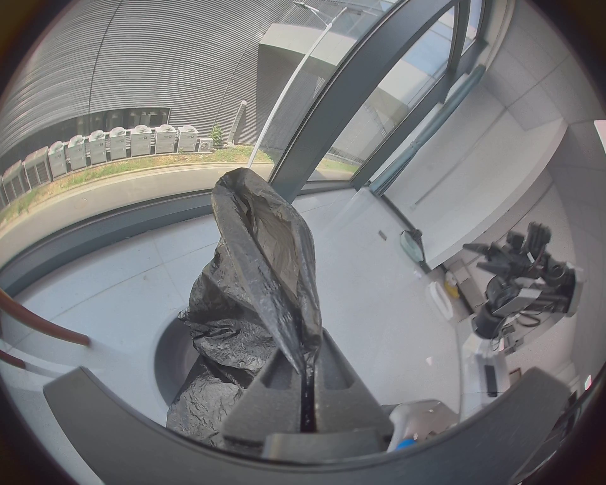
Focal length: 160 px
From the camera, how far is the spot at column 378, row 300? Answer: 876 mm
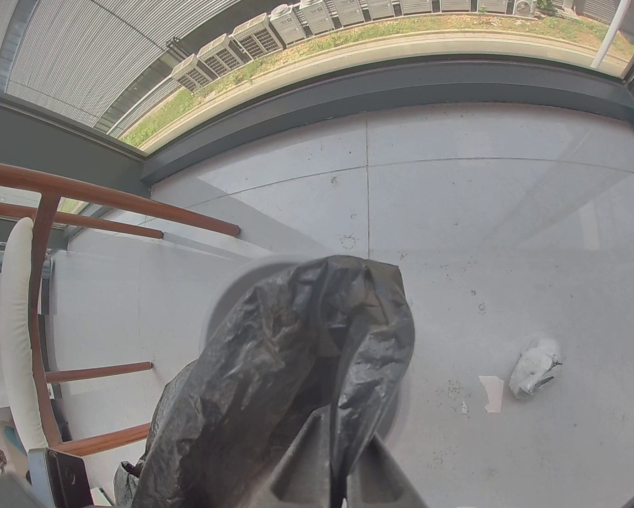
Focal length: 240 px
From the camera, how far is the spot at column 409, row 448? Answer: 326 mm
